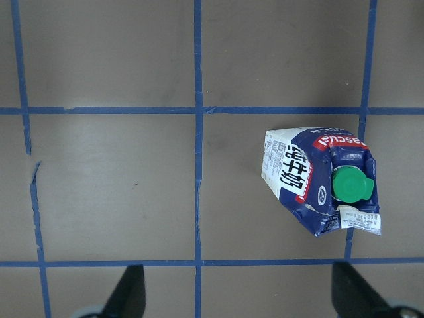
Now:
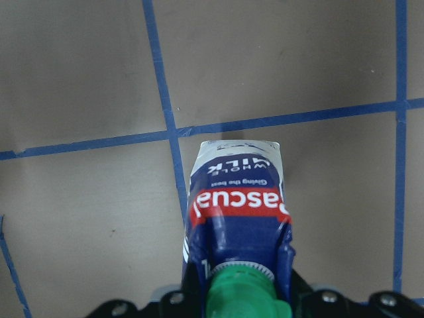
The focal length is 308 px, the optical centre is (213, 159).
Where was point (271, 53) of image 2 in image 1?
[280, 61]
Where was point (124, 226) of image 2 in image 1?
[146, 181]
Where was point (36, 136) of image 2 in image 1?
[87, 97]
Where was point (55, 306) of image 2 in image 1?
[70, 249]
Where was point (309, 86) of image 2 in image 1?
[303, 88]
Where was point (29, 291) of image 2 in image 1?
[48, 234]
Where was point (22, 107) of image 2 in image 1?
[79, 72]
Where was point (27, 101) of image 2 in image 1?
[85, 68]
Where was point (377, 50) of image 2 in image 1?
[351, 70]
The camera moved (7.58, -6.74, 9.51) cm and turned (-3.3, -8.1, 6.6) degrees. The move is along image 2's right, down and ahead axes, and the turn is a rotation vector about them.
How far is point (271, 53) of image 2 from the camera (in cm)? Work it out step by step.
Match in image 1: (280, 61)
Lens distortion: small
With the camera's turn undone = (280, 61) rotated by (3.3, 8.1, -6.6) degrees = (316, 27)
Shift in x = 316 − 271 = 45 px
Pixels from centre = 316 − 213 = 103 px
Depth = (focal length × move right − pixels from centre × move ahead) ÷ shift = (308 × 7.58 − 103 × 9.51) ÷ 45 = (2334.64 − 979.53) ÷ 45 = 1355.11 ÷ 45 = 30.1 cm
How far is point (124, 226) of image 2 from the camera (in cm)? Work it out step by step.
Match in image 1: (146, 181)
Lens distortion: small
With the camera's turn undone = (146, 181) rotated by (3.3, 8.1, -6.6) degrees = (192, 168)
Shift in x = 192 − 124 = 68 px
Pixels from centre = 192 − 213 = -21 px
Depth = (focal length × move right − pixels from centre × move ahead) ÷ shift = (308 × 7.58 − (-21) × 9.51) ÷ 68 = (2334.64 − (-199.71)) ÷ 68 = 2534.35 ÷ 68 = 37.3 cm
